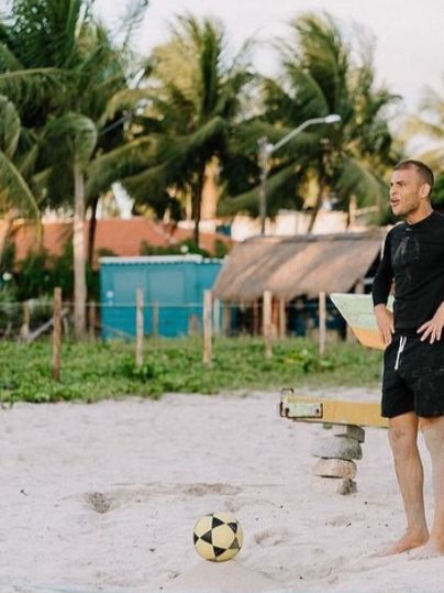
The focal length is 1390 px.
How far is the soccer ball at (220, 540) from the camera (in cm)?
607.4
